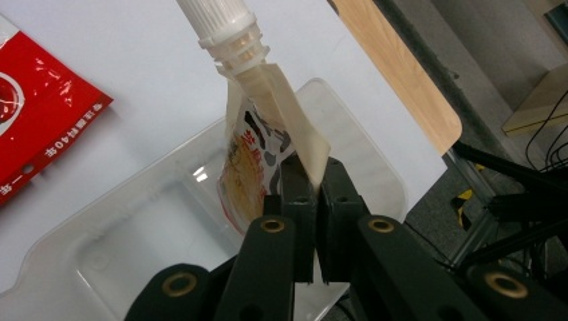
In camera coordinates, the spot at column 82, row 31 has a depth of 25.7 cm.
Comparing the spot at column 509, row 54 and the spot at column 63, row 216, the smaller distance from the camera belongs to the spot at column 63, row 216.
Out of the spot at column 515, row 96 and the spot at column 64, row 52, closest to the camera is the spot at column 64, row 52.
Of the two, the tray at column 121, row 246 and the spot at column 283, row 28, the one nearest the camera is the tray at column 121, row 246.
